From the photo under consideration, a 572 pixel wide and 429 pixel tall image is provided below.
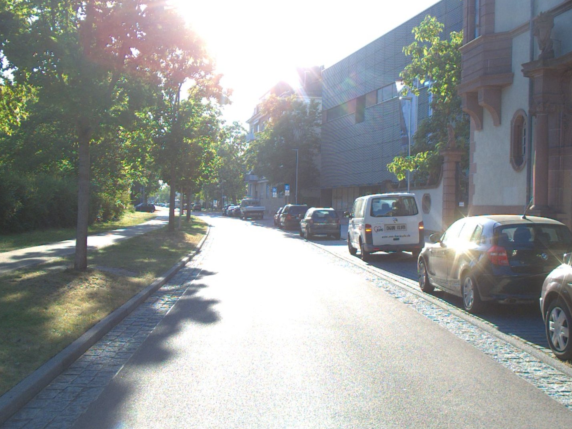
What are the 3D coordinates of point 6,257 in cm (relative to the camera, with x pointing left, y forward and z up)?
(634, 1457, -94)

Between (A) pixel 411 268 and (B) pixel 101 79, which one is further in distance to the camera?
(A) pixel 411 268

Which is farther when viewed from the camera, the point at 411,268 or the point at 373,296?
the point at 411,268

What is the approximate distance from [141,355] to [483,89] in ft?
57.3

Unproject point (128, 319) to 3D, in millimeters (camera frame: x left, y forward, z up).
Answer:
(2118, 8637, -1339)

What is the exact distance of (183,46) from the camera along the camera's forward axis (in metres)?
11.1

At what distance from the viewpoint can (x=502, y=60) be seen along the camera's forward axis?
20.8 metres

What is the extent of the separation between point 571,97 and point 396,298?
953 centimetres

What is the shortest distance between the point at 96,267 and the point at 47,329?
6.35 meters

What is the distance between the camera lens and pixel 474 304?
965 centimetres

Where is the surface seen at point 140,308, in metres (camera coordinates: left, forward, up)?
(2.14, 9.50, -1.32)

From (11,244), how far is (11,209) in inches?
124

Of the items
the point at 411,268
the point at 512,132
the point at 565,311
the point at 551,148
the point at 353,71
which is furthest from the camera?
the point at 353,71

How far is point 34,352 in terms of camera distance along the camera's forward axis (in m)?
6.04

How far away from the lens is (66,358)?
6100 mm

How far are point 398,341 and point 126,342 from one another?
3046mm

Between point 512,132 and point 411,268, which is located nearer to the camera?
point 411,268

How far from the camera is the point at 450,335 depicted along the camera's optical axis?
7883 mm

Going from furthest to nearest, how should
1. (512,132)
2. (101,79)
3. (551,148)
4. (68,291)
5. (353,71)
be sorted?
(353,71)
(512,132)
(551,148)
(101,79)
(68,291)

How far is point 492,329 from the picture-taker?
8520 mm

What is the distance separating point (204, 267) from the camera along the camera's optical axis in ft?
52.6

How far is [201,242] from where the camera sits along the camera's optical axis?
25.6m

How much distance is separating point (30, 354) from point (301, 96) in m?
72.5
